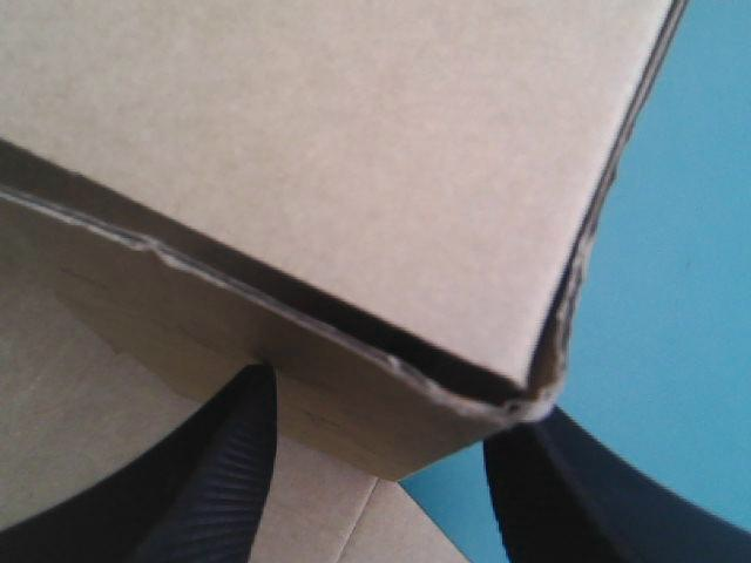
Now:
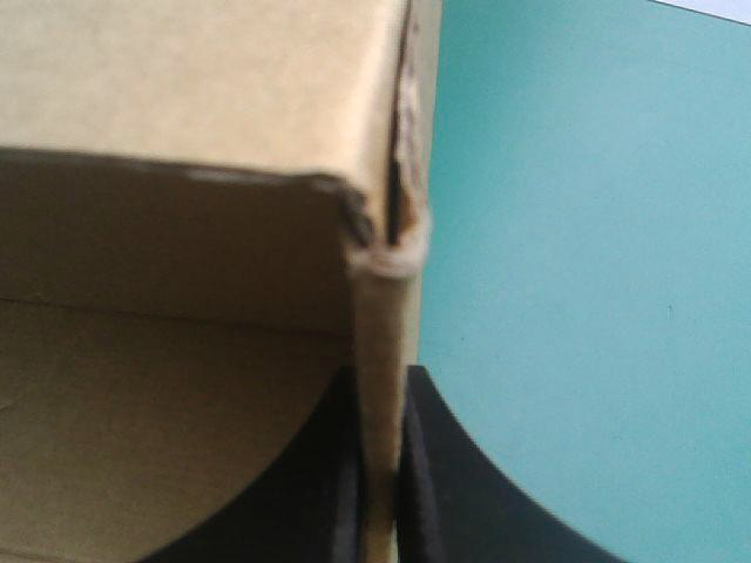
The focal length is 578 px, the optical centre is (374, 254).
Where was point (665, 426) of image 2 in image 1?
[653, 373]
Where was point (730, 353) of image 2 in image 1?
[735, 326]
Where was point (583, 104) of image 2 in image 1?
[690, 44]
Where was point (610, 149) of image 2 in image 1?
[700, 101]
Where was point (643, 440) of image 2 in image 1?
[630, 379]
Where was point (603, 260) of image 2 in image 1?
[652, 214]
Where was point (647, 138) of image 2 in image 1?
[740, 98]
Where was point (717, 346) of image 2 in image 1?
[726, 317]
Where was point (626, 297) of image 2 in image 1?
[660, 253]
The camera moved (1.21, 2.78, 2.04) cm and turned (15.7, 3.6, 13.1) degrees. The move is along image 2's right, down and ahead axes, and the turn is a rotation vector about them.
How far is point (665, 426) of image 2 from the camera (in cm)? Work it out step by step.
Match in image 1: (653, 373)
Lens distortion: small
Without the rotation = (653, 373) rotated by (-15.7, -3.6, -13.1) degrees = (669, 475)
Parallax in y = 475 − 426 = 49 px
Pixels from centre = 475 − 254 = 221 px
Depth = (focal length × move down − pixels from centre × move ahead) / parallax = (578 × 2.78 − 221 × 2.04) / 49 = (1606.84 − 450.84) / 49 = 1156 / 49 = 23.6 cm
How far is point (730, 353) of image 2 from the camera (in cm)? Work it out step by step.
Match in image 1: (735, 326)
Lens distortion: small
Without the rotation = (735, 326) rotated by (-15.7, -3.6, -13.1) degrees = (729, 405)
Parallax in y = 405 − 353 = 52 px
Pixels from centre = 405 − 254 = 151 px
Depth = (focal length × move down − pixels from centre × move ahead) / parallax = (578 × 2.78 − 151 × 2.04) / 52 = (1606.84 − 308.04) / 52 = 1298.8 / 52 = 25.0 cm
